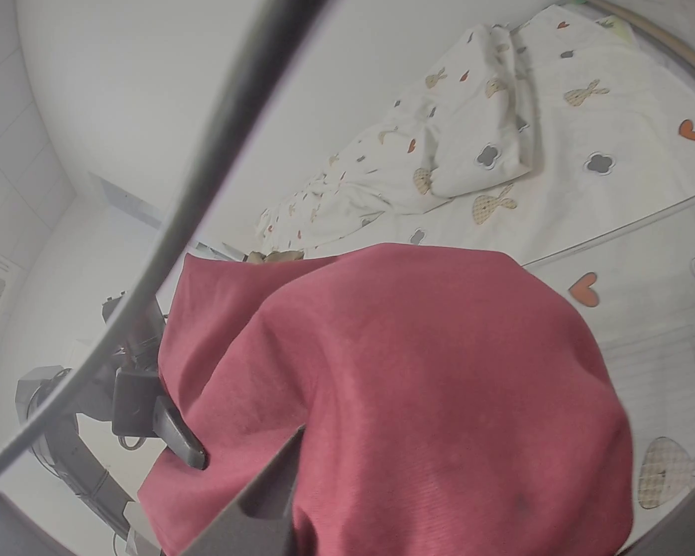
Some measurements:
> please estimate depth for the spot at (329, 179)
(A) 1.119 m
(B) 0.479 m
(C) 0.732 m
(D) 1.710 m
A
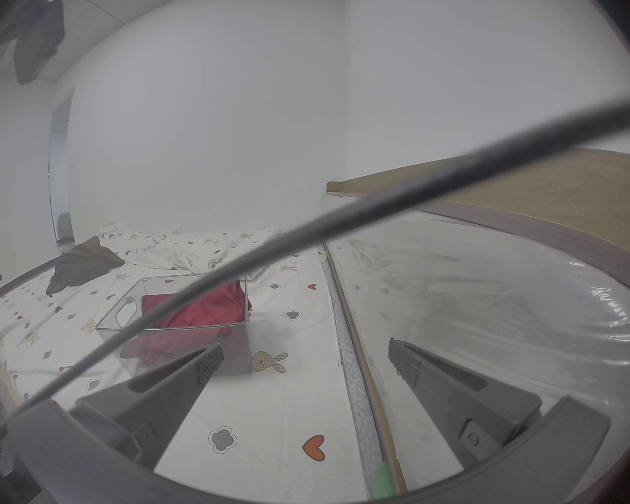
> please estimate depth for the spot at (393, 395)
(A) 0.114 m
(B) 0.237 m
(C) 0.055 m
B
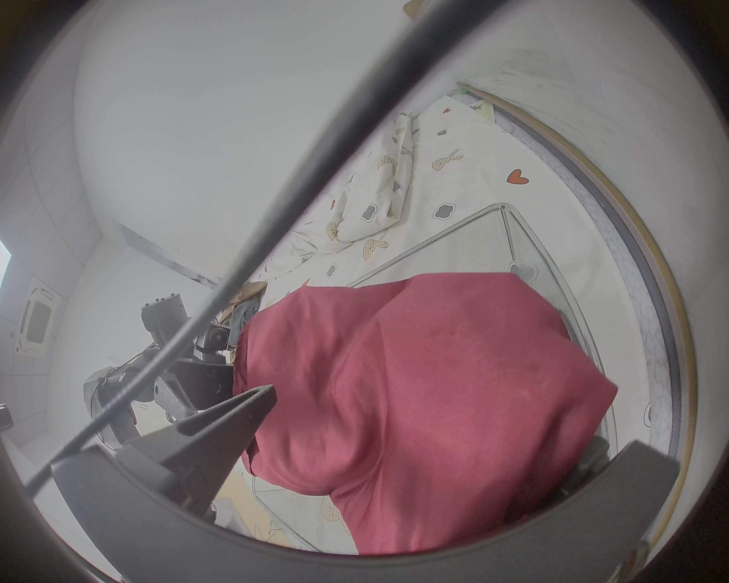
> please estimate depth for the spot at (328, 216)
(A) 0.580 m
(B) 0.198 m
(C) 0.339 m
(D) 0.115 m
A
